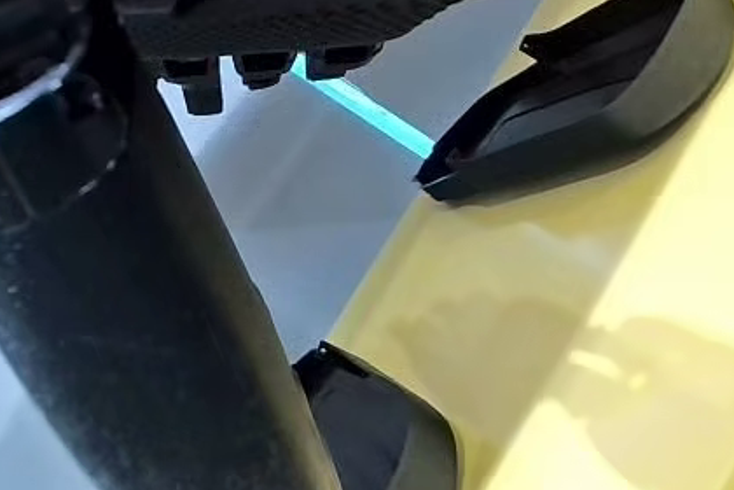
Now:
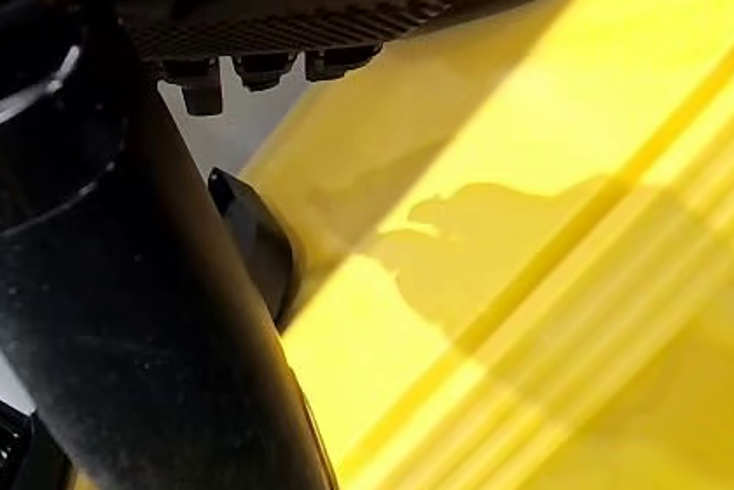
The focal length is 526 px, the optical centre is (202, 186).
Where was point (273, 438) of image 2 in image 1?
on the gripper
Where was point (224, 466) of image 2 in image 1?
on the gripper
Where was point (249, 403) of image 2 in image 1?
on the gripper
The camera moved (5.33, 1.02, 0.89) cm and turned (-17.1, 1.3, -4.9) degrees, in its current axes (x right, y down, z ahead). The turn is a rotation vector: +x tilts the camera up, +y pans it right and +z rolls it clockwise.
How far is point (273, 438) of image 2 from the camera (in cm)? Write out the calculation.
Same point in image 1: it moves with the camera, so can't triangulate
Depth by eye ≈ 8.0 cm
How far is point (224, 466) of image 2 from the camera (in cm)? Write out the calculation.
Same point in image 1: it moves with the camera, so can't triangulate
Depth by eye ≈ 7.8 cm
